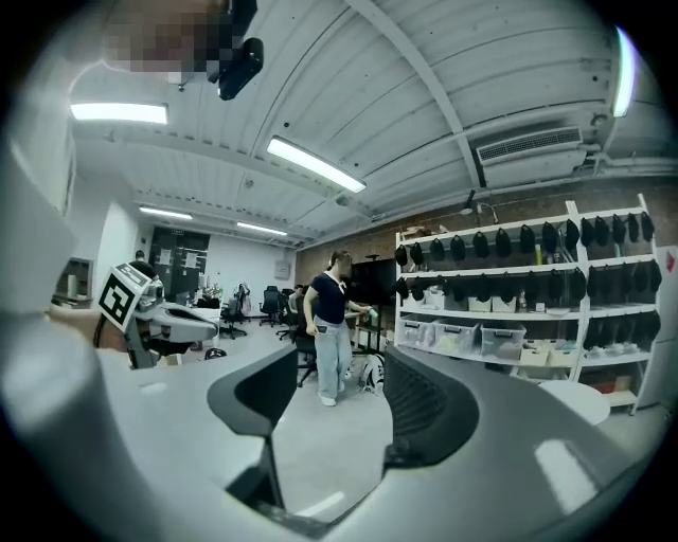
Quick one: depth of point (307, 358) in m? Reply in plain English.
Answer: I'd estimate 2.38m.
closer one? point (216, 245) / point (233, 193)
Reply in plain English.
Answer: Point (233, 193) is nearer.
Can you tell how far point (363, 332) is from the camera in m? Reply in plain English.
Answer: Maybe 2.99m.
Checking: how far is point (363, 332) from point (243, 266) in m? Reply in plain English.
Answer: I'd say 3.98m.
